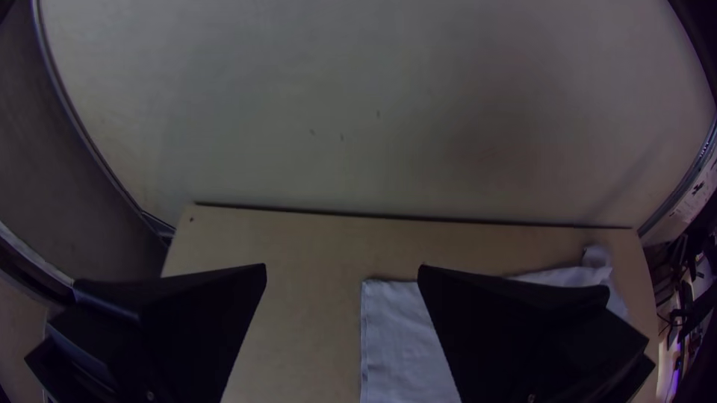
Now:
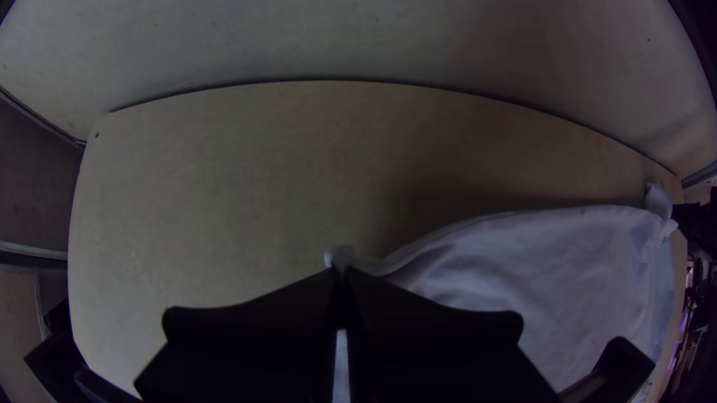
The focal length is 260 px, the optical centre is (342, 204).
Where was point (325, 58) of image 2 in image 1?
[366, 204]
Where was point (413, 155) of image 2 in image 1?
[413, 259]
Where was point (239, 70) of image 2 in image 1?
[313, 204]
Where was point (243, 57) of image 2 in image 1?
[319, 198]
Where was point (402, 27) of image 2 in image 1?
[409, 191]
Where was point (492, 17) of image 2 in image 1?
[456, 182]
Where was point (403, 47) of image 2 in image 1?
[408, 200]
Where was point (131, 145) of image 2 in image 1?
[232, 237]
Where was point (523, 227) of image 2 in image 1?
hidden
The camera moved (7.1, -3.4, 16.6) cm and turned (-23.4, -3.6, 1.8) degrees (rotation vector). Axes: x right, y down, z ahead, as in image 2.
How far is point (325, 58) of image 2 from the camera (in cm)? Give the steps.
Same point in image 1: (366, 204)
Lens distortion: too large to triangulate
Depth by eye ≈ 18.9 cm
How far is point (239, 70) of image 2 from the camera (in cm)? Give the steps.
Same point in image 1: (313, 204)
Lens distortion: too large to triangulate
Depth by eye ≈ 19.8 cm
